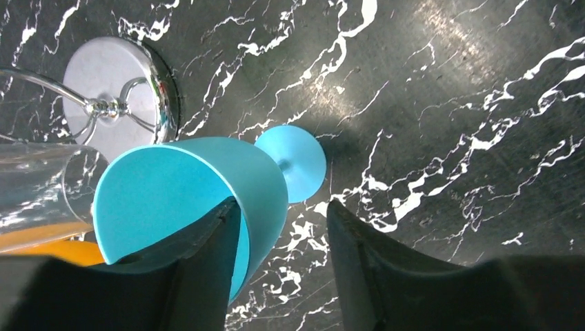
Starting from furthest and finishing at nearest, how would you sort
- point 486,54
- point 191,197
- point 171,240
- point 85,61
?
point 85,61 > point 486,54 > point 191,197 > point 171,240

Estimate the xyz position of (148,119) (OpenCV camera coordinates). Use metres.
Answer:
(-0.142, -0.050, 0.306)

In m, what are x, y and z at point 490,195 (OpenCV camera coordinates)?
(0.160, 0.021, 0.233)

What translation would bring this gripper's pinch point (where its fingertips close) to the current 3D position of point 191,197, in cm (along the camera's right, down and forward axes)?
(-5.8, 0.1, 3.9)

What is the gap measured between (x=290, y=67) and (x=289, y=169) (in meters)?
0.092

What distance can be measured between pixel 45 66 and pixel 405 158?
423mm

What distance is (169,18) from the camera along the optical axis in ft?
0.957

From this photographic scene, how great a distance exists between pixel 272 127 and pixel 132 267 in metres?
0.227

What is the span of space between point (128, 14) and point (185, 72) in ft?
0.293

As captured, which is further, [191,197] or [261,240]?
[191,197]

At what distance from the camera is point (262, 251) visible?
0.461 ft

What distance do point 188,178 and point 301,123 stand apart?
123 mm

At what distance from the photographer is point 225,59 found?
28.1 centimetres

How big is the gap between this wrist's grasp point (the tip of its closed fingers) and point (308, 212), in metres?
0.141

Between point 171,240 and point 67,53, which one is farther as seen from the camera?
point 67,53

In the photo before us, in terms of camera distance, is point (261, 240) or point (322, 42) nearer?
point (261, 240)

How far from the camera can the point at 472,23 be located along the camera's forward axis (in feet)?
0.702

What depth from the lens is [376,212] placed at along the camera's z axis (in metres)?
0.265

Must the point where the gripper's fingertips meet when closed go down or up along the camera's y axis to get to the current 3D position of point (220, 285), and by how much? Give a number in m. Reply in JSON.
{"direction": "down", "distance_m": 0.023}

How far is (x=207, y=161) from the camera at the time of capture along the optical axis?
0.122m

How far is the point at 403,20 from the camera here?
8.97 inches

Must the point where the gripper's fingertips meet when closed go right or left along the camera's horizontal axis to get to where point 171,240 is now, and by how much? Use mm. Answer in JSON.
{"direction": "left", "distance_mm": 33}

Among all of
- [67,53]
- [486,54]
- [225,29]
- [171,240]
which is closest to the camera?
[171,240]

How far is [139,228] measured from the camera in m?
0.161

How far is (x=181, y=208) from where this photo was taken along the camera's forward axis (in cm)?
18.4

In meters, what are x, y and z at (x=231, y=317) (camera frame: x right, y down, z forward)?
(-0.064, 0.173, 0.345)

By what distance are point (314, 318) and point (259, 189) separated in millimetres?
227
